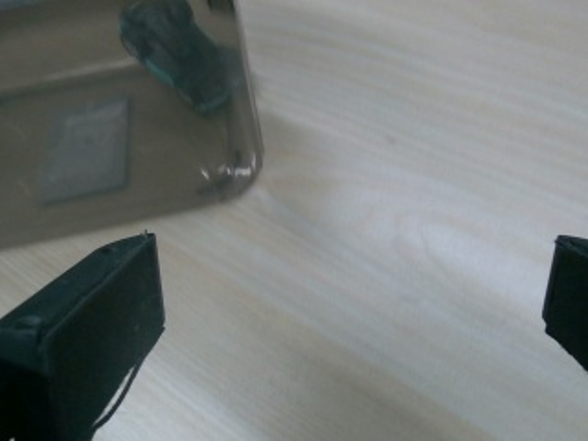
Point (359, 175) has a depth from the camera of 210 mm.
Checking point (252, 76) against point (504, 296), the one with less depth is point (504, 296).
The estimated depth of point (287, 217) from the camera is 203 mm.
The camera sees point (513, 146) at a depth of 207 mm.
Point (228, 146) sits 227 mm from the camera.
The distance from the camera to point (8, 206) is 226 mm.
